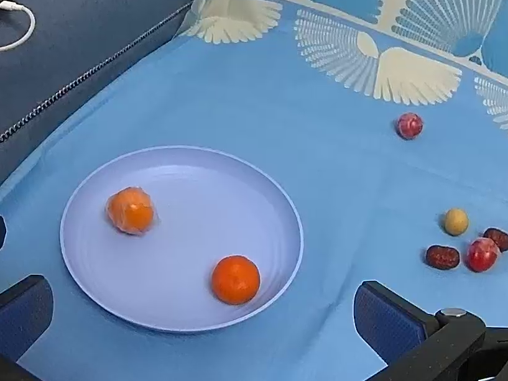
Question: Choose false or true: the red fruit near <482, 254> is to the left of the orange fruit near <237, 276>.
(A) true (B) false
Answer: B

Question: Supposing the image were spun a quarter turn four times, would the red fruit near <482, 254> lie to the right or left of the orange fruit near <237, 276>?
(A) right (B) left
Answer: A

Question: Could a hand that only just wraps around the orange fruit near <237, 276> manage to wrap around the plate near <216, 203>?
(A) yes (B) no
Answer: B

